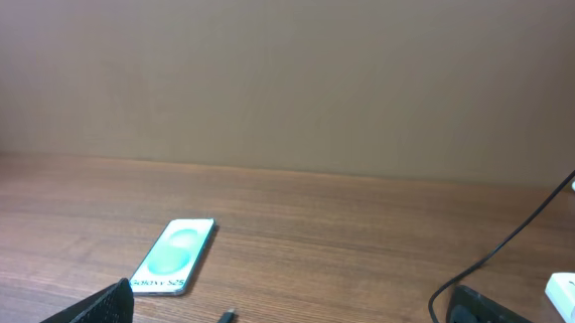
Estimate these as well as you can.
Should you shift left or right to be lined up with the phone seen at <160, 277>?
Should be left.
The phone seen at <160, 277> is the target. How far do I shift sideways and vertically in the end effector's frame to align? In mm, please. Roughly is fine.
Move 149 millimetres to the left and 182 millimetres down.
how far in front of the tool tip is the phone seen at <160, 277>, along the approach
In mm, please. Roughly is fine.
The phone seen at <160, 277>: 217 millimetres.
